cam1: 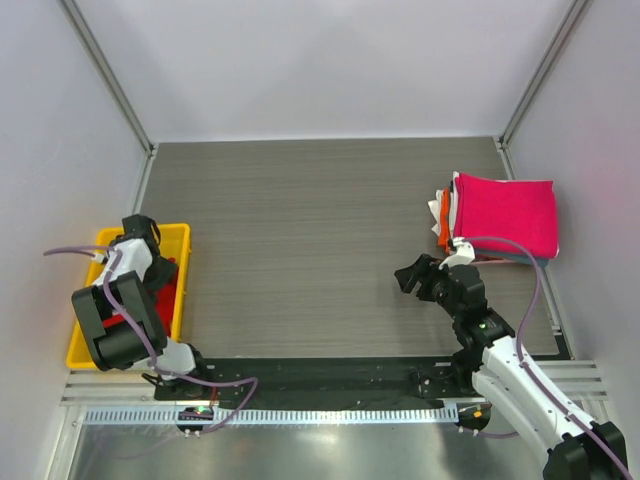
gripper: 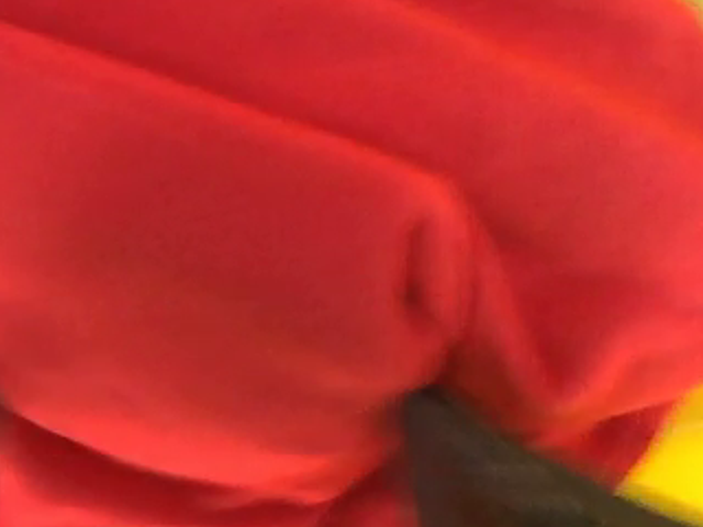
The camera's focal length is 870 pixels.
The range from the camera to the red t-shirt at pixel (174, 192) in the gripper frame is 4.6 inches.
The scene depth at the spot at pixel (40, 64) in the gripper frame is 4.4 inches.
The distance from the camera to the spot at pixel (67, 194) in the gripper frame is 4.6 inches.
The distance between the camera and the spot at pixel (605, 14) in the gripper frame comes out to 4.9 inches.
